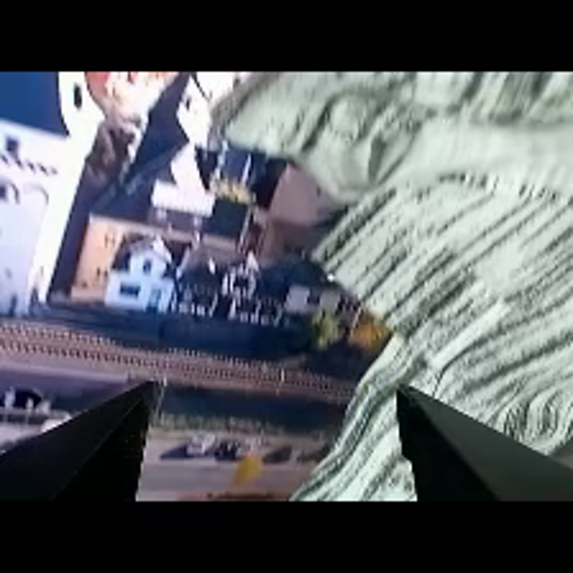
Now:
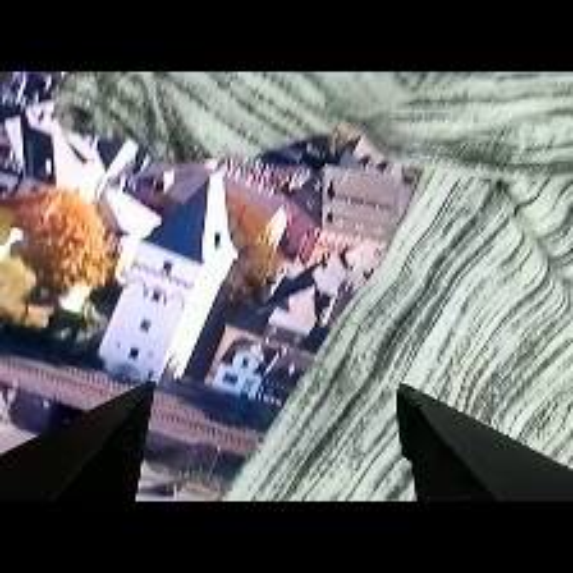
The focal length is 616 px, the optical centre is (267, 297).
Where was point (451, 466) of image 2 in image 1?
on the gripper
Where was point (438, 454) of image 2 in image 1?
on the gripper
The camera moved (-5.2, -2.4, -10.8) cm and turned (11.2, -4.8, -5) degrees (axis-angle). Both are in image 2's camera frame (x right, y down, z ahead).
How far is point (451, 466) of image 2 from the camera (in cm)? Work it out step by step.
Same point in image 1: it moves with the camera, so can't triangulate
Depth ≈ 10.5 cm
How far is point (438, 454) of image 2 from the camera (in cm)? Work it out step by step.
Same point in image 1: it moves with the camera, so can't triangulate
Depth ≈ 10.7 cm
